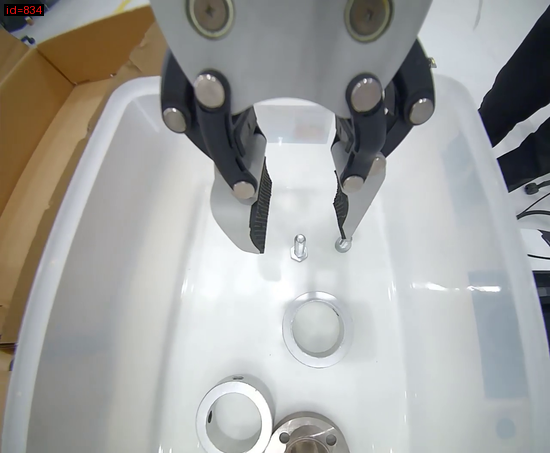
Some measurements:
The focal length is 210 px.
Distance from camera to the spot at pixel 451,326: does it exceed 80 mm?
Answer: Yes.
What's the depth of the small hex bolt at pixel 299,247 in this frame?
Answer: It's roughly 178 mm from the lens.
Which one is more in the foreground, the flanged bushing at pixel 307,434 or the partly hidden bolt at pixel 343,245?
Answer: That's the flanged bushing.
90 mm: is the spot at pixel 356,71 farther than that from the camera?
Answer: No.
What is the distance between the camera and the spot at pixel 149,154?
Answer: 137 mm, roughly.
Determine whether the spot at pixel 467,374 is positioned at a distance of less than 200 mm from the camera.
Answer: Yes.
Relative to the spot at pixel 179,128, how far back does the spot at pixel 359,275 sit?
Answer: Roughly 101 mm.
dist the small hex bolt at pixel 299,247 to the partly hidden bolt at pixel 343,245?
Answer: I'd say 37 mm.
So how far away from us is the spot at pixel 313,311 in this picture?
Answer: Somewhere near 162 mm.
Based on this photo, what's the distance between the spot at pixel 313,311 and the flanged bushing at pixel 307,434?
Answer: It's about 77 mm.
